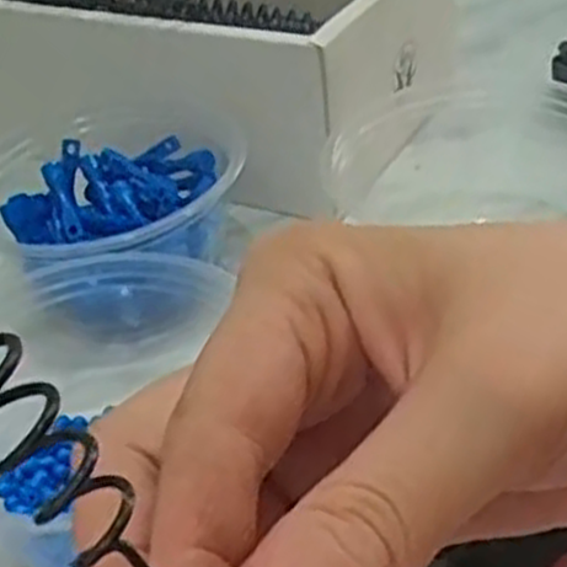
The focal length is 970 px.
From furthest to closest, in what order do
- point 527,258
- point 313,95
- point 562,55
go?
point 562,55 → point 313,95 → point 527,258

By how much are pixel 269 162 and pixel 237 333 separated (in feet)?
0.903

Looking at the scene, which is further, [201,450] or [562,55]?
[562,55]

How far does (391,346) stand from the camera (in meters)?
0.173

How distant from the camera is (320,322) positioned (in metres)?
0.173

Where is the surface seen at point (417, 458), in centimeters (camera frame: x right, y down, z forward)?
(2.0, 2.7, 14.8)

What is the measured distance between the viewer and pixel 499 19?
58.6 cm

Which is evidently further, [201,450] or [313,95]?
[313,95]

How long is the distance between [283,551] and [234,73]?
0.299 meters

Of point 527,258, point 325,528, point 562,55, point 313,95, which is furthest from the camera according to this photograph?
point 562,55

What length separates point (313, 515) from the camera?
0.481 feet

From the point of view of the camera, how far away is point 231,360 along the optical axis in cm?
16.2

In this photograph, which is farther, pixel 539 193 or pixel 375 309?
pixel 539 193

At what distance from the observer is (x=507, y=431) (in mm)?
150

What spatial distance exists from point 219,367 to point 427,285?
0.041m

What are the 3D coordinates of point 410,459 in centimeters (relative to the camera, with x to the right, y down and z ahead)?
(1.9, 2.7, 14.7)

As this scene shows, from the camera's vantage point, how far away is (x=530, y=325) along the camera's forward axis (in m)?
0.161

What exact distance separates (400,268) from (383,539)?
0.052m

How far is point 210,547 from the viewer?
143mm

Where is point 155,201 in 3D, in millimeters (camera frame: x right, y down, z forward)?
(-54, -35, 413)

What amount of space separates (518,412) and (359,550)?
0.107 ft

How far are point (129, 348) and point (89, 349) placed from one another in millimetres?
16

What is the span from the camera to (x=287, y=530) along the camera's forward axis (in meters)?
0.146
